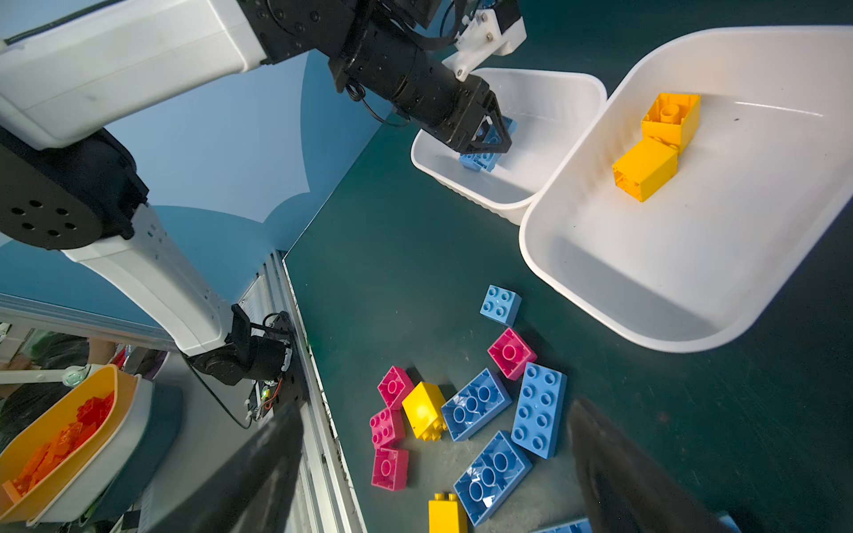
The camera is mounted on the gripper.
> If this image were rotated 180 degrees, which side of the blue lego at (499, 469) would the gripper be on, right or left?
Right
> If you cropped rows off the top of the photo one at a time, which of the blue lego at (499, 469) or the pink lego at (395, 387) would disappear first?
The pink lego
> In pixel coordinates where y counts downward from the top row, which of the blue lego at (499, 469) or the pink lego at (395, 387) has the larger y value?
The blue lego
